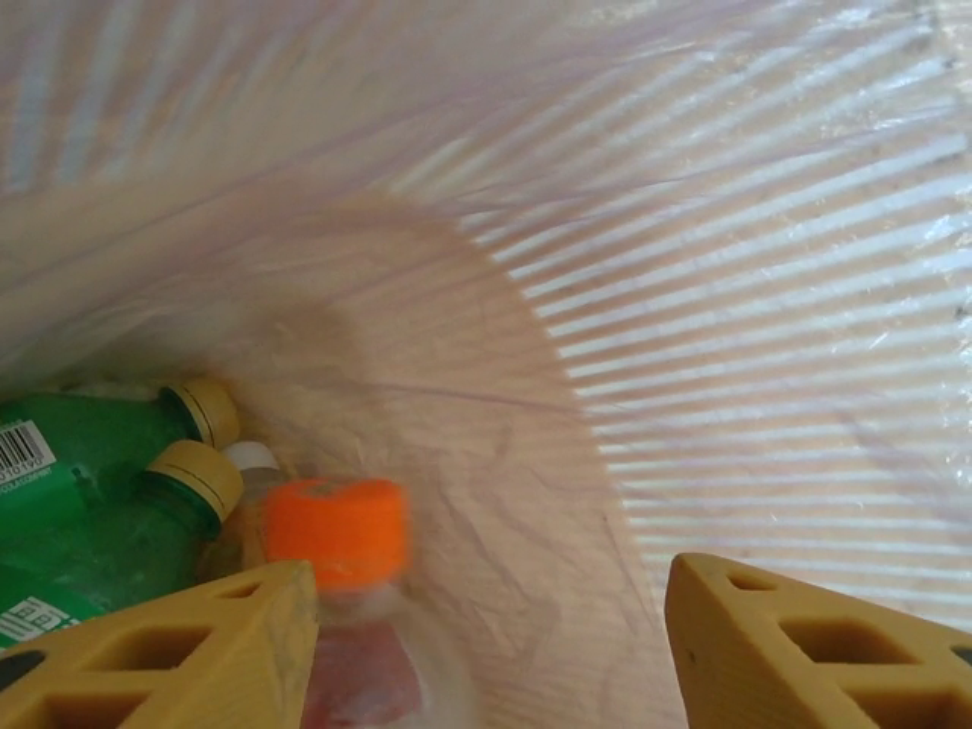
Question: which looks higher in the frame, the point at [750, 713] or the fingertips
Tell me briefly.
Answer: In the frame, the fingertips appear higher than the point at [750, 713].

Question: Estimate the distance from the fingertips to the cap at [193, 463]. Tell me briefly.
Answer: That's about 141 millimetres.

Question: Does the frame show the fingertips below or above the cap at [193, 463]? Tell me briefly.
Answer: The fingertips appear below the cap at [193, 463] in the frame.

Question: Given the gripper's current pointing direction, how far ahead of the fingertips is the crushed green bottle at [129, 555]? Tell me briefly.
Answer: Still 63 millimetres.

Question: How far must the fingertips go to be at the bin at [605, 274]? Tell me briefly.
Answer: 67 millimetres from the fingertips.

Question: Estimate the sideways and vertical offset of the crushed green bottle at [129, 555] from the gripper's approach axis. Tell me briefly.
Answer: Move 106 millimetres left and 54 millimetres down.

